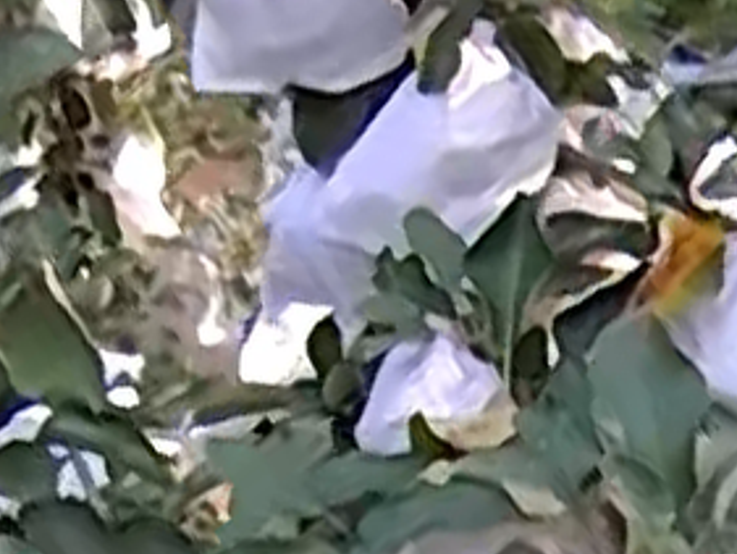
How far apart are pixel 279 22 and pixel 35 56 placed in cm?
16.1

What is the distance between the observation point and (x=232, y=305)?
5.669 ft

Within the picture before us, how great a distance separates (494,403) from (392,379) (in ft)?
0.257

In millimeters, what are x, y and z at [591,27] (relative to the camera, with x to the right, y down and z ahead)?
(134, -150, 1036)

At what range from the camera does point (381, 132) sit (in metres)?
1.028

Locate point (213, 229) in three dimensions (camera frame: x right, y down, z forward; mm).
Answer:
(-154, -47, 1713)

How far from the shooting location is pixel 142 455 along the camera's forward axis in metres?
1.025

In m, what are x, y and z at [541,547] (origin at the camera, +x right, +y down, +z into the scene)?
(0.076, 0.118, 0.760)

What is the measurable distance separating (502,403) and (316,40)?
317mm

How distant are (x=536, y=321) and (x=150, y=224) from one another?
40.77 inches

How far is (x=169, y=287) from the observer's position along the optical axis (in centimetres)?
165.5

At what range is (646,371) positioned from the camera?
2.307 ft

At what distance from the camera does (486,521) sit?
818mm

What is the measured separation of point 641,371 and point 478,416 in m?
0.136

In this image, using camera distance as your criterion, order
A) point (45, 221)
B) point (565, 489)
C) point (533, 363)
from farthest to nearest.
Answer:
point (45, 221)
point (533, 363)
point (565, 489)

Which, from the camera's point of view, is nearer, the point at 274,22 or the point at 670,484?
the point at 670,484

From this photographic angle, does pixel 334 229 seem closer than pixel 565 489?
No

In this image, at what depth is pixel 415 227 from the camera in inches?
38.06

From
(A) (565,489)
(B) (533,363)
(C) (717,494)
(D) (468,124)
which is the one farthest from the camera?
(D) (468,124)

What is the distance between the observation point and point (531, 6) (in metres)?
1.035

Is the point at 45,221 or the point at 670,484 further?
the point at 45,221

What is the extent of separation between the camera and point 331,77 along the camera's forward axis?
1107 mm

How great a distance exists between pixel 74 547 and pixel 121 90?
2.768 feet
